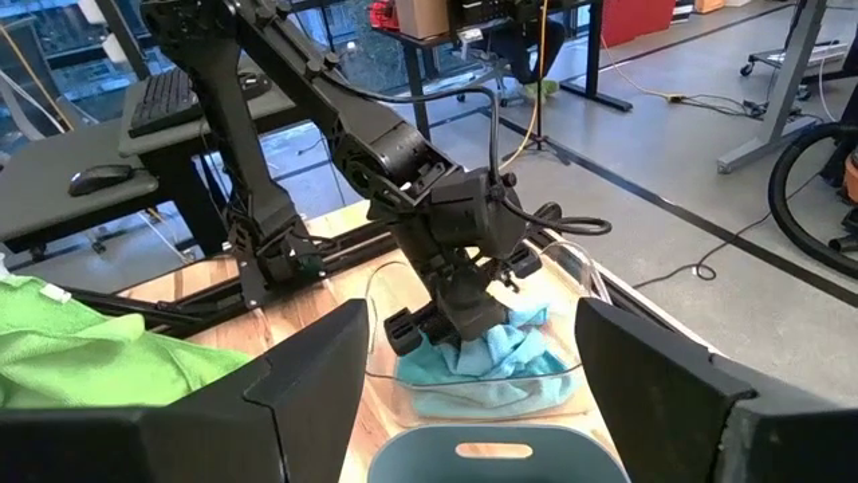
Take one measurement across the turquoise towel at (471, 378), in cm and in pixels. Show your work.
True size ≈ 15.9 cm
Edges: (413, 397), (550, 353)
Apparent size = √((550 − 413)² + (397 − 353)²) = 144 px
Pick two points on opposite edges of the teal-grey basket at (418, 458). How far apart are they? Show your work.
True size ≈ 17.4 cm
Edges: (377, 454), (609, 454)
Apparent size = 609 − 377 = 232 px
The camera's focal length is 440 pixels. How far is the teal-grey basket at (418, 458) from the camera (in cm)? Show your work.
Distance from the camera = focal length × true size ÷ apparent size = 440 × 17.4 ÷ 232 = 33.0 cm
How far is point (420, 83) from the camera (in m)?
2.662
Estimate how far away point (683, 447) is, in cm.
6.7
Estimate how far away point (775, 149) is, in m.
2.361
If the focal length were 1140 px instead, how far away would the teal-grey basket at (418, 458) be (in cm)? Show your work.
Distance from the camera = focal length × true size ÷ apparent size = 1140 × 17.4 ÷ 232 = 85.5 cm
